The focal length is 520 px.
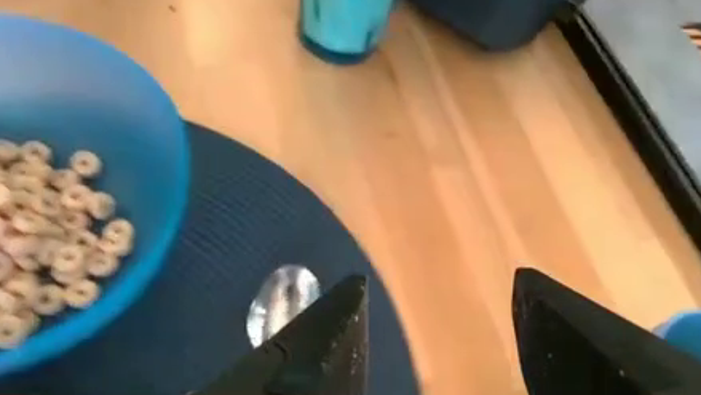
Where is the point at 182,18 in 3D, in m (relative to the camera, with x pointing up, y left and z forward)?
(0.128, 0.119, 0.382)

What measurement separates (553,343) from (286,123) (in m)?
0.289

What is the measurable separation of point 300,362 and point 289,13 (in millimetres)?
381

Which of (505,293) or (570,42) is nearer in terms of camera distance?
(505,293)

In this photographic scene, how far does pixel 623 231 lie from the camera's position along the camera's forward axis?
366 mm

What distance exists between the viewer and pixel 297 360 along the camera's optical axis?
0.067 m

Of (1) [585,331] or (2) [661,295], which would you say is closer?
(1) [585,331]

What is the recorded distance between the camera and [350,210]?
1.070 ft

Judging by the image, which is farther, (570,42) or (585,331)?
(570,42)

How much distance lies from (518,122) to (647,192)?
116 mm

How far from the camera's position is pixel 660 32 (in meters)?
2.162

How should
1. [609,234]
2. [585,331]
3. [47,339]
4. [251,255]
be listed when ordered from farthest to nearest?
[609,234] → [251,255] → [47,339] → [585,331]

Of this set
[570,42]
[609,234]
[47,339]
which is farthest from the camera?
[570,42]

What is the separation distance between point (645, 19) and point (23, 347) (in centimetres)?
257.6

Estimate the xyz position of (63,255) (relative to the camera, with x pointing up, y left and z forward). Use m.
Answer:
(-0.028, 0.138, 0.258)

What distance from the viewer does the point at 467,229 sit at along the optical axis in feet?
1.106

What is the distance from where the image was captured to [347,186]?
13.20 inches

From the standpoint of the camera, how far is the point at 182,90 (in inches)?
13.70

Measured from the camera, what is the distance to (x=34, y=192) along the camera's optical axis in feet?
0.872

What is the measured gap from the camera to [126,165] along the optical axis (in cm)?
28.7

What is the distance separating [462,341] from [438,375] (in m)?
0.026

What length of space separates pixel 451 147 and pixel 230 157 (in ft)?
0.505

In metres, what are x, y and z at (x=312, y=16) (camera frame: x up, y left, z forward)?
(0.126, 0.026, 0.368)
